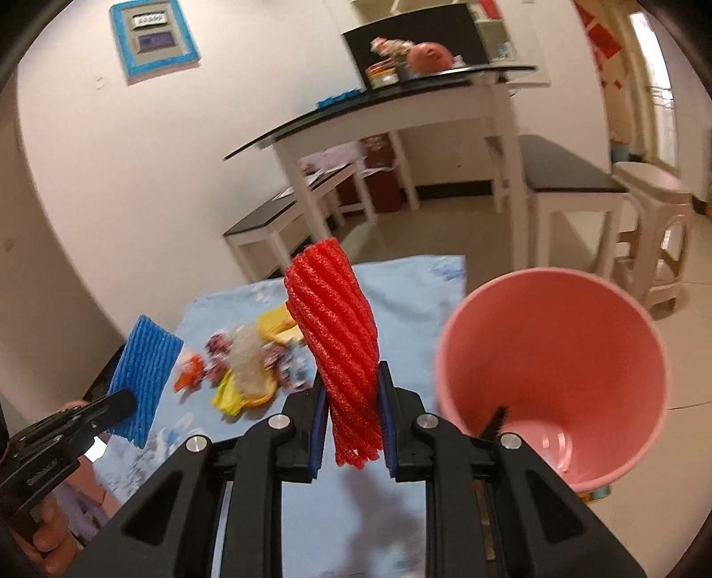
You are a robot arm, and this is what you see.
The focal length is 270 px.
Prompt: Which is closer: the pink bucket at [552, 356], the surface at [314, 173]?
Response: It looks like the pink bucket at [552, 356] is nearer.

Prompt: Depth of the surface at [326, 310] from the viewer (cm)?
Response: Somewhere near 10.0 centimeters.

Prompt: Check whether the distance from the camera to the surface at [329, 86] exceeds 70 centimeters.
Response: yes

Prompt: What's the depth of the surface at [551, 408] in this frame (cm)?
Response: 26.3 centimeters, roughly.

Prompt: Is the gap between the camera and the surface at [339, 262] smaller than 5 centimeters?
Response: no

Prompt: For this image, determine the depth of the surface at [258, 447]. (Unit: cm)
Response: The camera is 6.4 centimeters from the surface at [258, 447].

